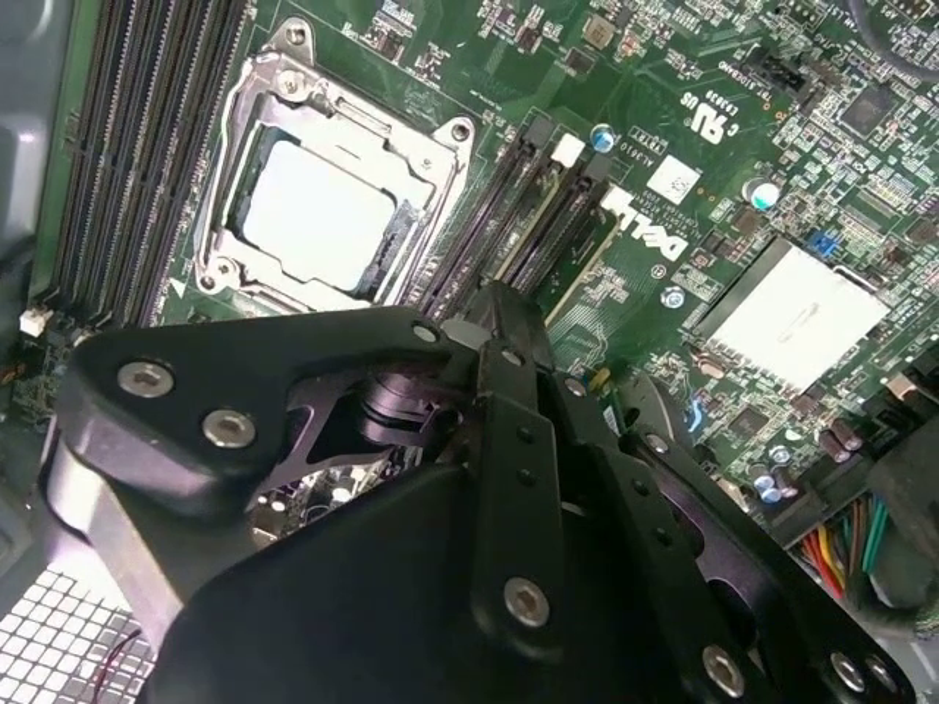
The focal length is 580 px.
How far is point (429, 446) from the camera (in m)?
0.12
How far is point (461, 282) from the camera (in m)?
0.21
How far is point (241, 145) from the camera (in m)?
0.18
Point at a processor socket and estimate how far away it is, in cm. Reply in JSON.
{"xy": [330, 201], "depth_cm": 19.0}
